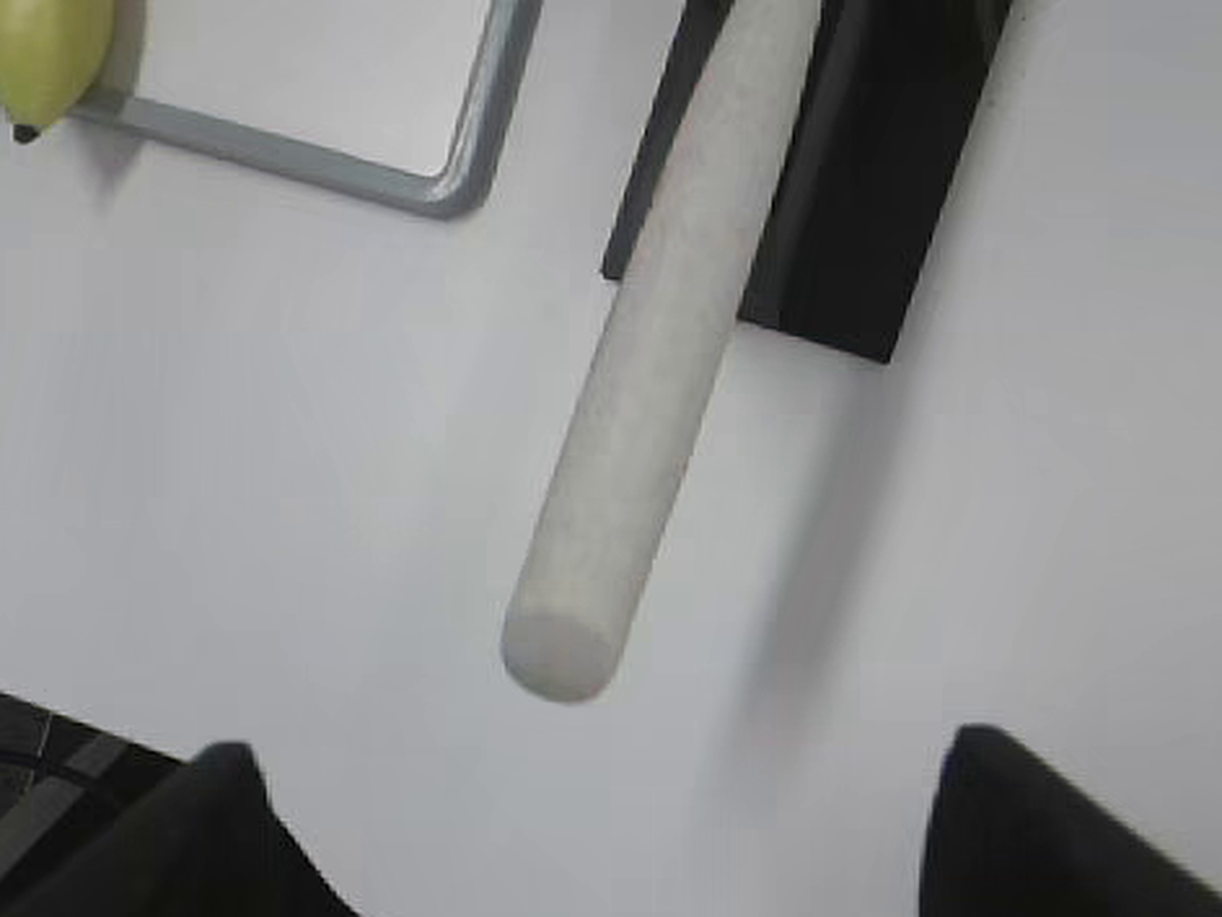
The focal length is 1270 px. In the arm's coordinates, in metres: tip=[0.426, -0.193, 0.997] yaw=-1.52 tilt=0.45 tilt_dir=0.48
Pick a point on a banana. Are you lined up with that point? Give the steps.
Banana: pixel (37, 50)
Spot straight below the gripper: (750, 655)
Gap right in the image ≈ -0.173 m
Gap up in the image ≈ 0.151 m
Image right, in the arm's axes = (cos(yaw), sin(yaw)) = (cos(-1.52), sin(-1.52)) = (0.051, -0.999)
Image up, in the arm's axes = (-sin(yaw), cos(yaw)) = (0.999, 0.051)
Move = gap right · image right + gap up · image up = -0.173 · (0.051, -0.999) + 0.151 · (0.999, 0.051) = (0.142, 0.181) m
New position = tip + move = (0.426, -0.193) + (0.142, 0.181) = (0.568, -0.012) m
Distance to move = √(0.142² + 0.181²) = 0.230 m
Lined up (within 0.02 m)? 0.230 ≥ 0.02, so no
